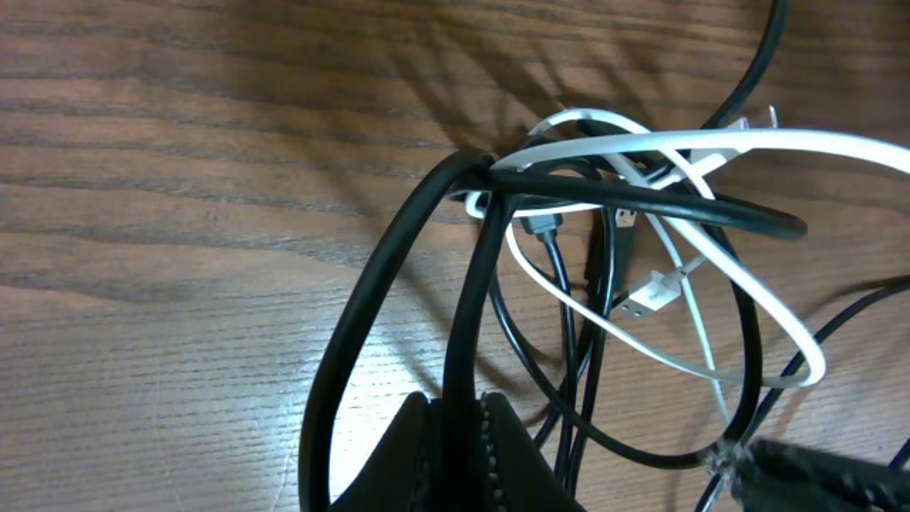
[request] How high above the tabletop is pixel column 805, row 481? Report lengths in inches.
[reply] 3.8 in
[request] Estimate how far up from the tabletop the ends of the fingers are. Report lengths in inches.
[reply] 3.2 in
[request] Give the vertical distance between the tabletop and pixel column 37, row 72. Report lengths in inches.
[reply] 0.0 in
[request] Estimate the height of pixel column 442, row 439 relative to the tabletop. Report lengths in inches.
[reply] 3.7 in
